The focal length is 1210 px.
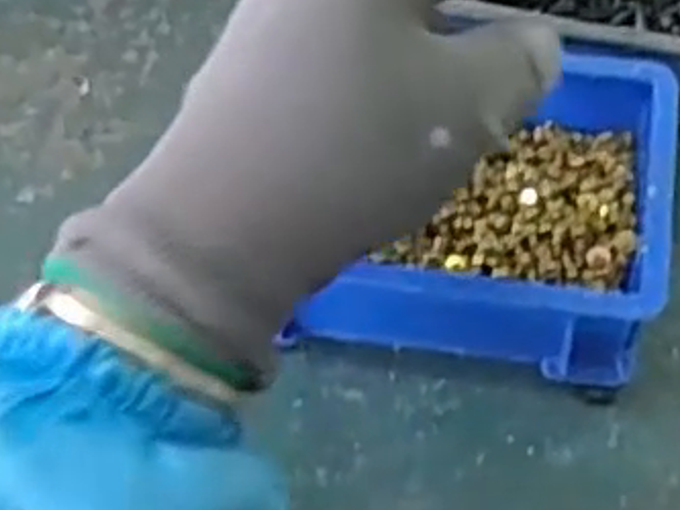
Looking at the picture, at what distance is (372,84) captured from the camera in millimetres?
276

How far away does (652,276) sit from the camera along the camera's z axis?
35.5 centimetres

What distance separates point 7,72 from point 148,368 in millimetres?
269

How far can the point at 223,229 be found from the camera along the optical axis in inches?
10.04

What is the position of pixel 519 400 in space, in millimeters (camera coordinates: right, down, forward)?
(59, 48, 395)

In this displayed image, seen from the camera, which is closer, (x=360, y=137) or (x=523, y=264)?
(x=360, y=137)

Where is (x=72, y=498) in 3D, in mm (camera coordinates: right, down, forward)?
(-50, 45, 229)

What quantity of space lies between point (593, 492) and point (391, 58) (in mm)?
167

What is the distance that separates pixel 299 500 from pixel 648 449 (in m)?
0.112

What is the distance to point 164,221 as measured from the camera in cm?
25.5

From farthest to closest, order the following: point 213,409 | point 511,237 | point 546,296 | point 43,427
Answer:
point 511,237 > point 546,296 > point 213,409 > point 43,427

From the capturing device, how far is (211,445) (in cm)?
26.5

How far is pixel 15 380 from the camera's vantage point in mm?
245

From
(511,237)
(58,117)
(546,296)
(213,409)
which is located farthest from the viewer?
(58,117)

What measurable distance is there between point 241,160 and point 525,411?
168 mm

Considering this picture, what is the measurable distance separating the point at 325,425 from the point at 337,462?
14 mm

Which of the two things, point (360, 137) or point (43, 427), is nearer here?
point (43, 427)

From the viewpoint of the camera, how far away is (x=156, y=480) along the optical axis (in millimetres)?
238

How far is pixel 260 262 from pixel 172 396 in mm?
34

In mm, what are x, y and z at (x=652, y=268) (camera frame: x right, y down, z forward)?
(93, 4, 356)

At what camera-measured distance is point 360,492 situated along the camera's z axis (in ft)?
1.247

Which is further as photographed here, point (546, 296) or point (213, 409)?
point (546, 296)

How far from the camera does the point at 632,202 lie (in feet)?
1.262
